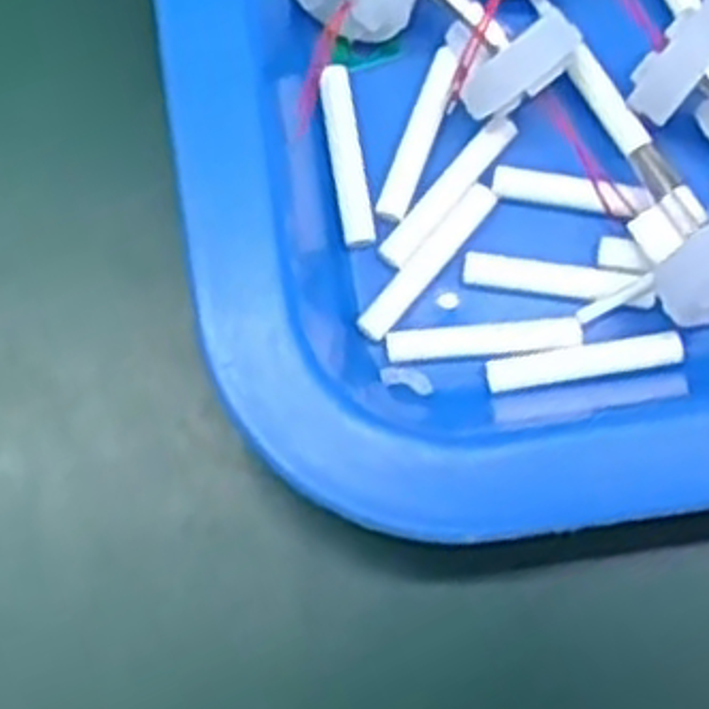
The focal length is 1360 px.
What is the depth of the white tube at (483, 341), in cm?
21.2
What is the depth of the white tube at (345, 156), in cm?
22.0
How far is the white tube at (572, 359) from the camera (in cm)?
21.1
